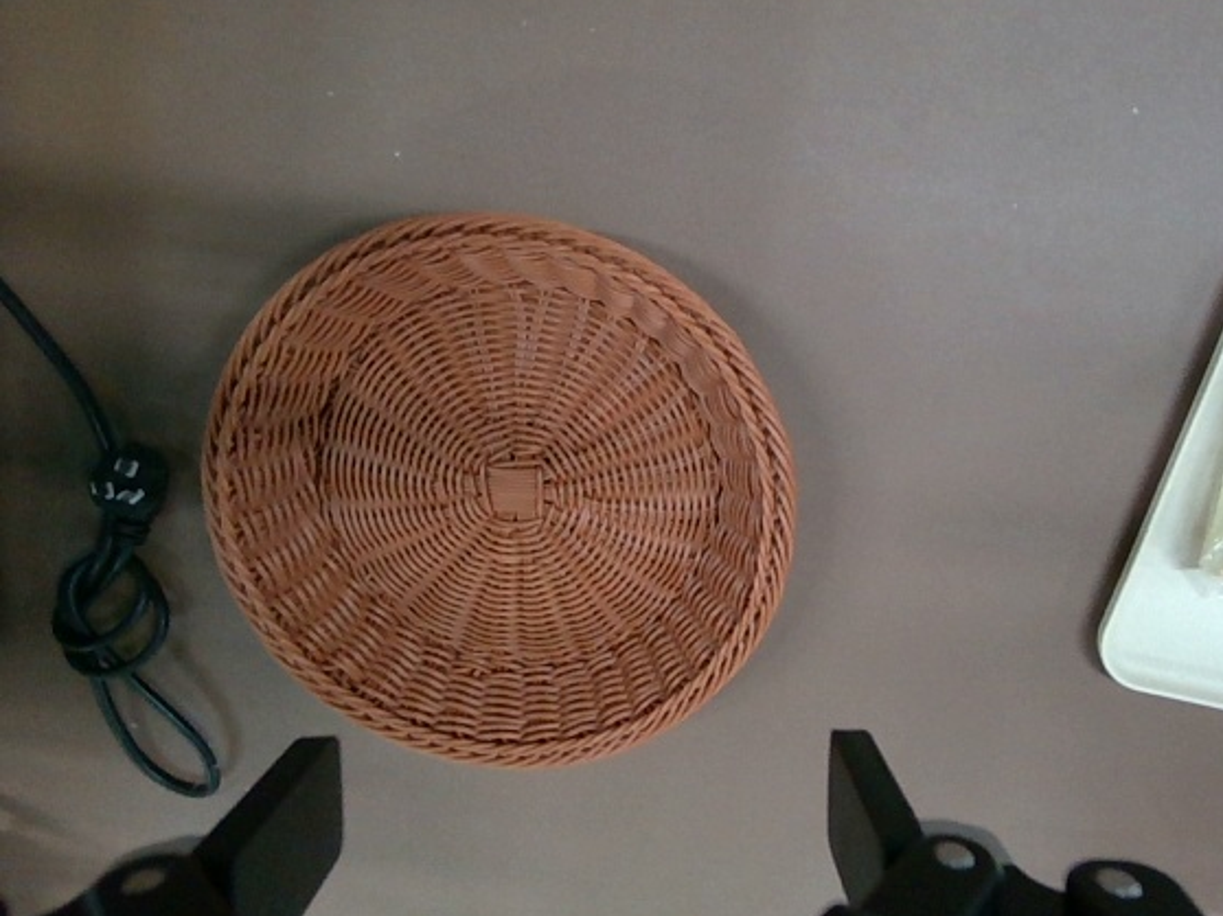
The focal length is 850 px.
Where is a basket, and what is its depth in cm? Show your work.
Position in the image: (498, 467)
Opposite edges: (204, 490), (794, 490)
Span in the image = 794 - 204 = 590 px
Real span ≈ 29.1 cm
Depth = focal length * real span / span in the image = 850 * 29.1 / 590 = 41.9 cm
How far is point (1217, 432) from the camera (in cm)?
46.8
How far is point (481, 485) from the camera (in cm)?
45.6
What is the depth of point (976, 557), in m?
0.488
